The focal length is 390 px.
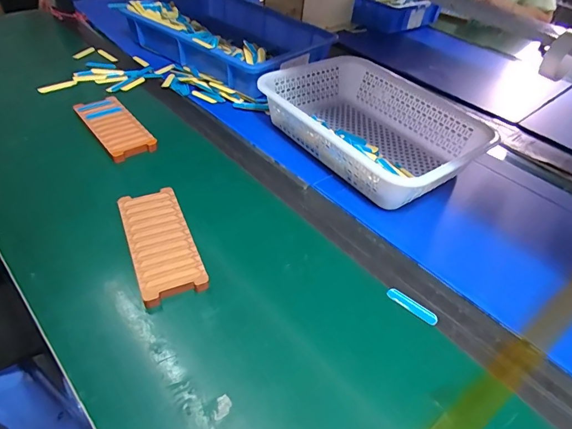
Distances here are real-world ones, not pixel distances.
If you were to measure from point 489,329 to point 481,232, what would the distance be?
0.602ft

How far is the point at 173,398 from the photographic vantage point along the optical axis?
0.368 m

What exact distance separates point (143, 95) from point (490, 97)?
4.900ft

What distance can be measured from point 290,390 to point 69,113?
603mm

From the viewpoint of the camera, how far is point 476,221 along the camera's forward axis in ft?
1.960

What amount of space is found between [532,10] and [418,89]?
109.6 cm

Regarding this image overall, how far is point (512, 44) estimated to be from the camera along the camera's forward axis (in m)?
1.519

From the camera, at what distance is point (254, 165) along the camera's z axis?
2.103 feet

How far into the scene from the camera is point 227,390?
378mm

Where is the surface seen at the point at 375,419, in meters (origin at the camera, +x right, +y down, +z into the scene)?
(0.087, 0.199, 0.378)

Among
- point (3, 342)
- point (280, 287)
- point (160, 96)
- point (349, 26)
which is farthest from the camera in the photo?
point (349, 26)

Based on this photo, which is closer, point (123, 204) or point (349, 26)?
point (123, 204)

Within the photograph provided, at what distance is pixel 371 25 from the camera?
115.8cm

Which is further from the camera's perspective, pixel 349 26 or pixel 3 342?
pixel 349 26

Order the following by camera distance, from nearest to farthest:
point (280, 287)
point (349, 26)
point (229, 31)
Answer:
point (280, 287), point (229, 31), point (349, 26)

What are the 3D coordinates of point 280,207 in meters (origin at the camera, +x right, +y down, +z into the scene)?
(-0.007, -0.010, 0.564)

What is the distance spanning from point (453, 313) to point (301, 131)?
14.38 inches

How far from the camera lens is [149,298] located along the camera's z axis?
0.426m

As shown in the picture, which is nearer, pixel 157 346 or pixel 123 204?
pixel 157 346

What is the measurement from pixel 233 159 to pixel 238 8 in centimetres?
58.2

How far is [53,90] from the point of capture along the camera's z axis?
720mm

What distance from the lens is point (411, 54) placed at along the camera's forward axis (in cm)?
135.1

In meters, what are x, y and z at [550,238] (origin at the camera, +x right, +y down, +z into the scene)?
(0.389, 0.035, 0.573)
